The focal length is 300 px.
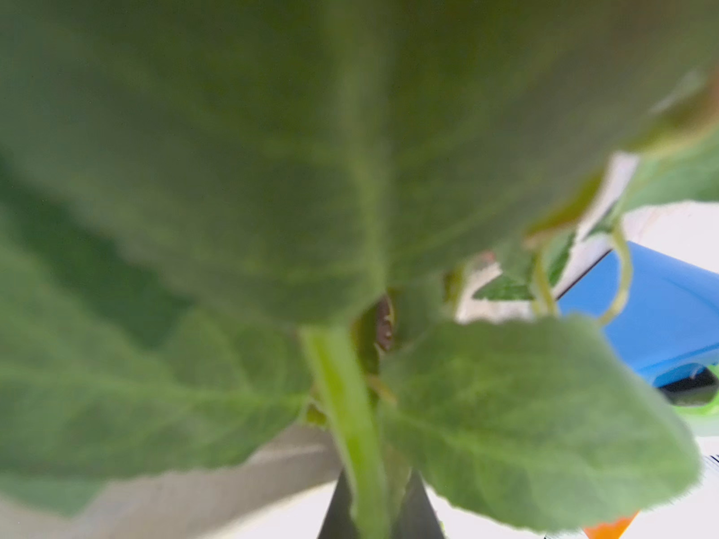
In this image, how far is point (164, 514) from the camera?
0.201 feet

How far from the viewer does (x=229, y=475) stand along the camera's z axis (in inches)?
2.62

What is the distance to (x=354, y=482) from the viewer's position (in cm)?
6.6

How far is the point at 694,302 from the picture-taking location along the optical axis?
113mm

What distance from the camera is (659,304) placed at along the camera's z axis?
11.6cm

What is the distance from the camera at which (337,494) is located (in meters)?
0.071

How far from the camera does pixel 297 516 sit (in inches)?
3.29

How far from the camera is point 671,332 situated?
10.8cm

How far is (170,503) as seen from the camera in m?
0.061
